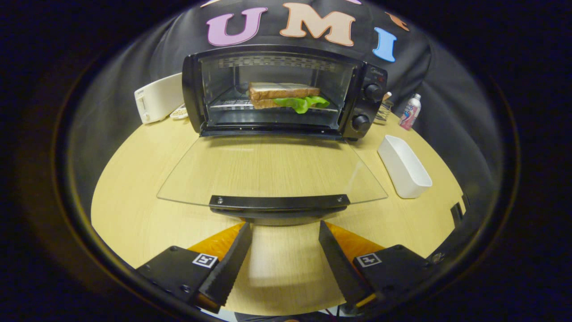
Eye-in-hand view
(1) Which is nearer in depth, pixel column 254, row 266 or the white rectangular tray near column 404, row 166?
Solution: Looks like pixel column 254, row 266.
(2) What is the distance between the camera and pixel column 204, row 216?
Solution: Close to 6.0 in.
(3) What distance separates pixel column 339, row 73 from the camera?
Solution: It's roughly 8.4 in from the lens.
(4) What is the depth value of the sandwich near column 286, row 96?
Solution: That's 8.1 in.
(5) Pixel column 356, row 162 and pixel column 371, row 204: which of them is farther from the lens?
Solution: Pixel column 356, row 162 is farther.
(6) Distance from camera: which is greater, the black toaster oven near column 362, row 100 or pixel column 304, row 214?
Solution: I'd go with the black toaster oven near column 362, row 100.
